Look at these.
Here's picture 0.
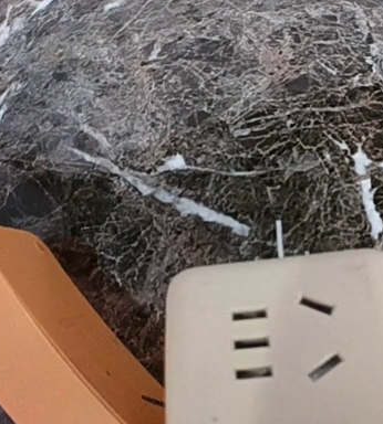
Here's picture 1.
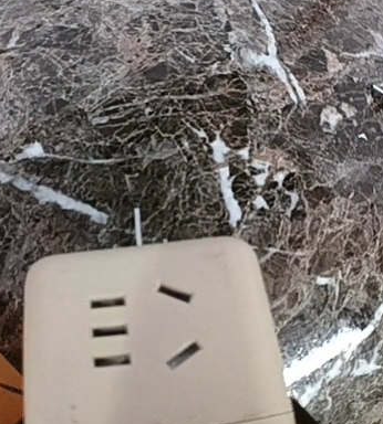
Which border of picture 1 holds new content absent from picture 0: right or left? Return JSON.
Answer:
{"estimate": "right"}
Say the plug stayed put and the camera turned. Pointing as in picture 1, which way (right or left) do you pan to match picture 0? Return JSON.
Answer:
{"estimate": "left"}
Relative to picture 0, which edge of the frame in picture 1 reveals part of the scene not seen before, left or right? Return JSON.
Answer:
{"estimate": "right"}
